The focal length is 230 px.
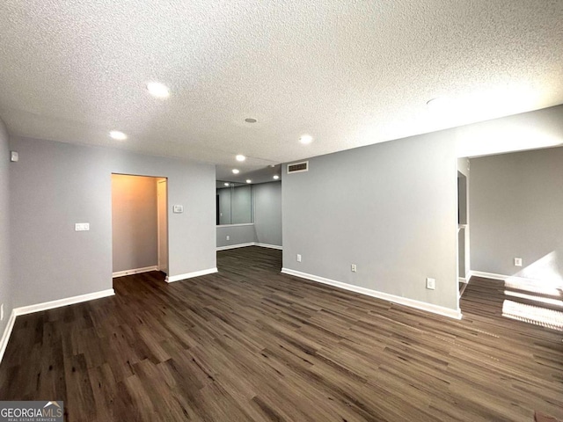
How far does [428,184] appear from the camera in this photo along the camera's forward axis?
10.6ft

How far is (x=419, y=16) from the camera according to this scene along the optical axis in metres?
1.26

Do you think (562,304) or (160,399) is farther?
(562,304)

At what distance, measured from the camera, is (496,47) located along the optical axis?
59.1 inches

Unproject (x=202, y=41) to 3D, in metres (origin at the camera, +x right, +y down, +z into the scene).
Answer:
(-0.50, -1.07, 1.43)

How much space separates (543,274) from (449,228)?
2.87 meters

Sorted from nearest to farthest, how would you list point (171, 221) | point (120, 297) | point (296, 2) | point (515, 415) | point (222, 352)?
point (296, 2) < point (515, 415) < point (222, 352) < point (120, 297) < point (171, 221)

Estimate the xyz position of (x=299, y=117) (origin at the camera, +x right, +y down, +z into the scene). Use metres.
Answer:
(0.21, -1.08, 2.62)

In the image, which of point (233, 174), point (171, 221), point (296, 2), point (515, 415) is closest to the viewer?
point (296, 2)

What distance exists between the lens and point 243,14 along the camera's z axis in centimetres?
123

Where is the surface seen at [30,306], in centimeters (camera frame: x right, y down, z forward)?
(-364, 138, 328)

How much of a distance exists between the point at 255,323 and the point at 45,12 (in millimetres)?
3200

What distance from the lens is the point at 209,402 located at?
5.67 feet

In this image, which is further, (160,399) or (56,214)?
(56,214)

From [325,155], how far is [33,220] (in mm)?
4837

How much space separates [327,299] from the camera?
146 inches

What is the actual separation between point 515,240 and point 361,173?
3.40 metres

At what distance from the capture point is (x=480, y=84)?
1953 millimetres

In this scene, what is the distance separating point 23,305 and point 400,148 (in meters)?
6.01

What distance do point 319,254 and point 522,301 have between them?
3.21 meters

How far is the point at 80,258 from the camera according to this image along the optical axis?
369 centimetres

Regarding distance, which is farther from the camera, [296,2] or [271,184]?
[271,184]

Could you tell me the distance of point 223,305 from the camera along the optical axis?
11.5 feet
